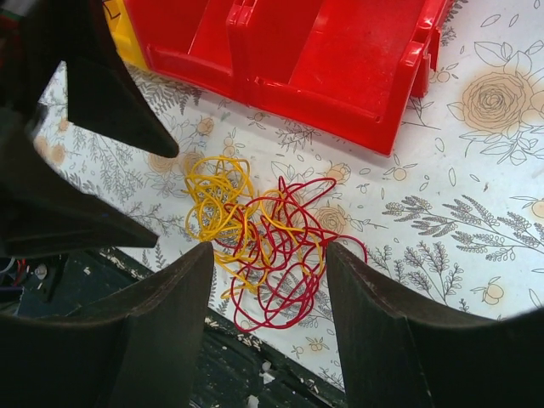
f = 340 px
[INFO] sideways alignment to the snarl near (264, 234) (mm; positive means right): -5
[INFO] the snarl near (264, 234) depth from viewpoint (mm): 287
